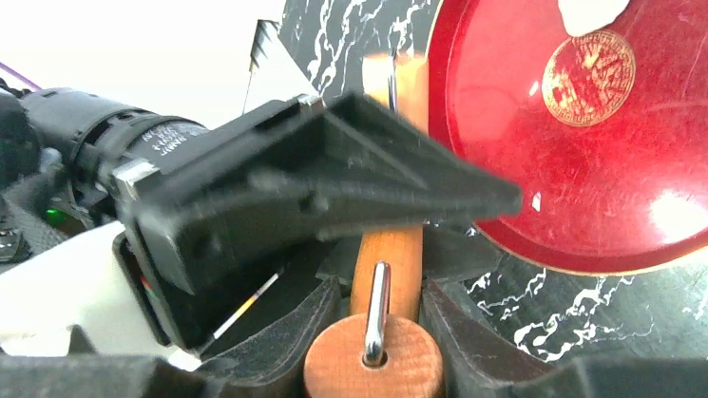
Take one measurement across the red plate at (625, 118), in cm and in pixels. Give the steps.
Physical size ≈ 18.2 cm
Edges: (607, 28), (607, 273)
Size in the image = 273 - 28 = 245 px
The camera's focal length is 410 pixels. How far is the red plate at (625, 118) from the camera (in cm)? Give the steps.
Depth = focal length * physical size / size in the image = 410 * 18.2 / 245 = 30.5 cm
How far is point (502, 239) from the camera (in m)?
0.379
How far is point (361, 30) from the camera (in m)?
0.503
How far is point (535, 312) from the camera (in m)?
0.389
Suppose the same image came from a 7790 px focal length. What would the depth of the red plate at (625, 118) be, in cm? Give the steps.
Depth = focal length * physical size / size in the image = 7790 * 18.2 / 245 = 578.7 cm
